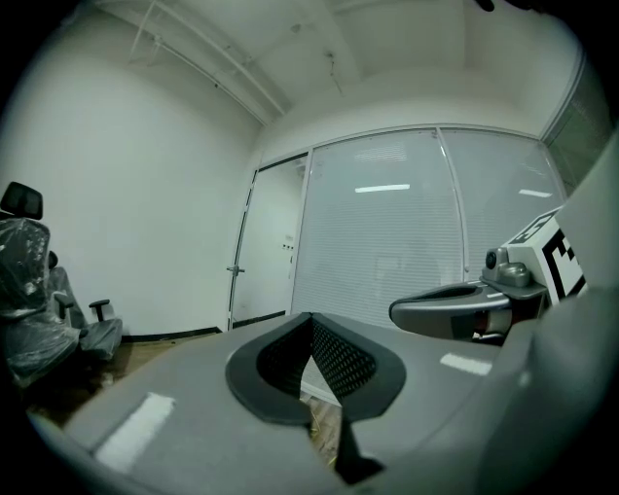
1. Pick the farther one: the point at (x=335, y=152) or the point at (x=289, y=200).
The point at (x=289, y=200).
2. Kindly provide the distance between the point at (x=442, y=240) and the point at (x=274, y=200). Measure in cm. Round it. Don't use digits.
One hundred forty-six centimetres.
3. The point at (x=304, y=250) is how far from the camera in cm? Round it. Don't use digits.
One hundred fourteen centimetres.
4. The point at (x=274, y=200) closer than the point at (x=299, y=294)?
No.
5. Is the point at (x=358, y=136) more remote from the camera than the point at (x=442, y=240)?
Yes.
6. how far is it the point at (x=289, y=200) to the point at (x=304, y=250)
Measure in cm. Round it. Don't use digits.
Fifty-five centimetres.
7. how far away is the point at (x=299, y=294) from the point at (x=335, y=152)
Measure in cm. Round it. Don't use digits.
One hundred twenty-five centimetres.
